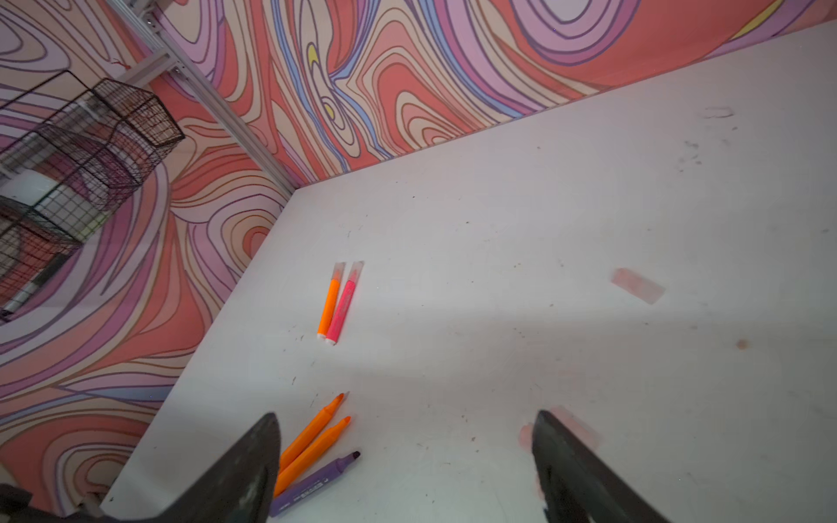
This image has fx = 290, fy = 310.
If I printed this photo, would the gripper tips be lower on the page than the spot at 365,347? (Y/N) Y
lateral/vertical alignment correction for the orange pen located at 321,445 9.7 cm to the left / 23.8 cm down
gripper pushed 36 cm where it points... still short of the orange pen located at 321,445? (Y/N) N
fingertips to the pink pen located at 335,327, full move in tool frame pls 10.5 cm to the left / 19.1 cm down / 28.7 cm forward
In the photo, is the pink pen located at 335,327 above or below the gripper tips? above
